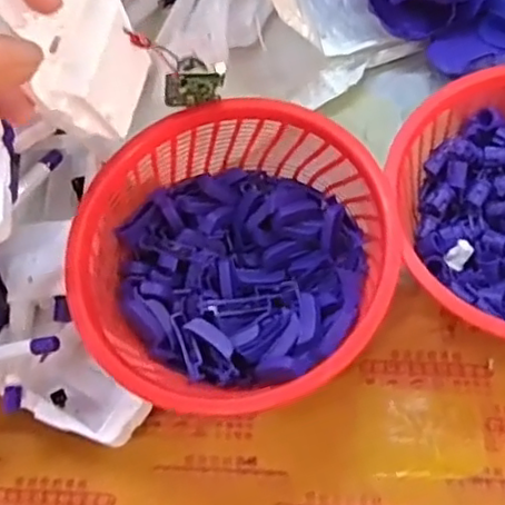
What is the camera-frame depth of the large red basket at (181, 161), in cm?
42.3
